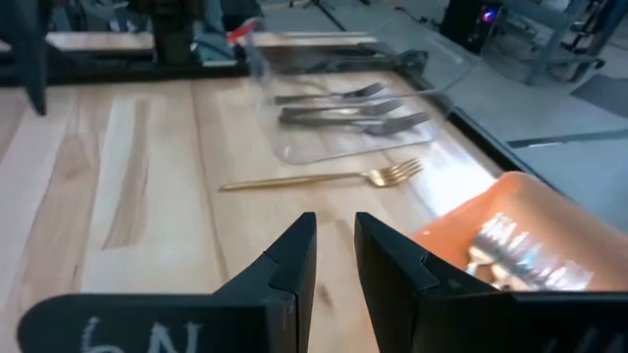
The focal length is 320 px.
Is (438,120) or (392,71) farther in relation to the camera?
(392,71)

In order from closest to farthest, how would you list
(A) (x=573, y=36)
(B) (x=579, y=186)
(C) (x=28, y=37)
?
(C) (x=28, y=37) → (B) (x=579, y=186) → (A) (x=573, y=36)

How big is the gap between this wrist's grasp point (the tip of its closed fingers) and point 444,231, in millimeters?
183

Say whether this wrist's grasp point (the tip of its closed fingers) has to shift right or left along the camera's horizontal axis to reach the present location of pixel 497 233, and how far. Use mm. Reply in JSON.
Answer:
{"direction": "right", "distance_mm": 160}

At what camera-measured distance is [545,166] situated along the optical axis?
198.2 cm

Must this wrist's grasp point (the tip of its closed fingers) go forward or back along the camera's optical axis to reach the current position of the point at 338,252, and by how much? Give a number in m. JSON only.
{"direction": "forward", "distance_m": 0.170}

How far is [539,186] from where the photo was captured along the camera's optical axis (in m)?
0.282

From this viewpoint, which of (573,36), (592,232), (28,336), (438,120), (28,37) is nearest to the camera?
(28,336)

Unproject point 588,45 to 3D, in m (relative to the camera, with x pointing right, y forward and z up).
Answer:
(2.511, 2.863, 1.178)

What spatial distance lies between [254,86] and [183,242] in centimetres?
28.7

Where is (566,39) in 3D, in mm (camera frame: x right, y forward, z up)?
(2399, 2965, 1277)

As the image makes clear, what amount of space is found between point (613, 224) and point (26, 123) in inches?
91.76

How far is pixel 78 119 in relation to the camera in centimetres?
37.5

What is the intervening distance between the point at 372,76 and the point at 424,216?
0.314m

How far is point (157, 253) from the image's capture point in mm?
259

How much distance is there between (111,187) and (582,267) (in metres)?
0.429

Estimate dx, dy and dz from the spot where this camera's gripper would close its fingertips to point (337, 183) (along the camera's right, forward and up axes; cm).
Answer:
(1.6, 23.6, 0.9)

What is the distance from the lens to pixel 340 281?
0.259 meters

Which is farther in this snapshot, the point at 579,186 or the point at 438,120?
the point at 579,186

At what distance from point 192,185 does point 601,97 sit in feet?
12.263

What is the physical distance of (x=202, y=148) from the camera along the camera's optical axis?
36.2cm

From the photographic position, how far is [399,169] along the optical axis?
1.224ft

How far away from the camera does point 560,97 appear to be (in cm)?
274.5

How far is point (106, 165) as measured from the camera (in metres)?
0.325

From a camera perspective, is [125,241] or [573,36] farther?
[573,36]

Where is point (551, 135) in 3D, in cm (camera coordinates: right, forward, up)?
(172.9, 227.0, 28.3)
